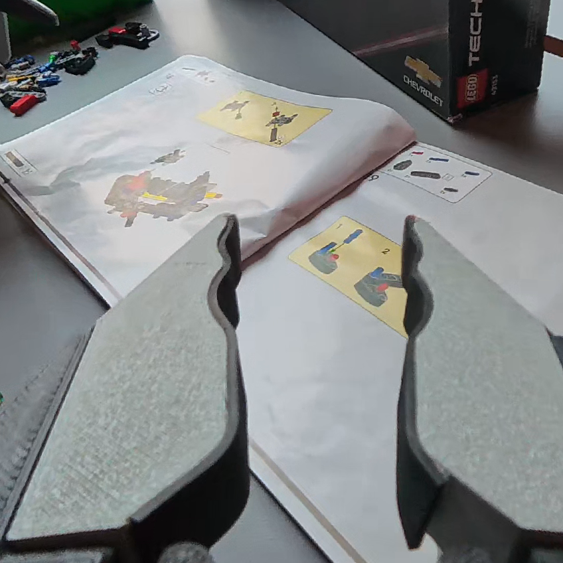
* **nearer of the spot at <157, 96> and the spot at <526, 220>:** spot at <526, 220>
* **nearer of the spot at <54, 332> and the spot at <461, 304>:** spot at <461, 304>
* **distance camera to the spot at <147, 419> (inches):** 3.1
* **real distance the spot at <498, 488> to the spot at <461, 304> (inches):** 1.6
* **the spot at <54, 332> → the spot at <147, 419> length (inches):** 8.3
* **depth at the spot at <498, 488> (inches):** 2.6
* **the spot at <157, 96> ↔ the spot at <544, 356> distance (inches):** 15.9
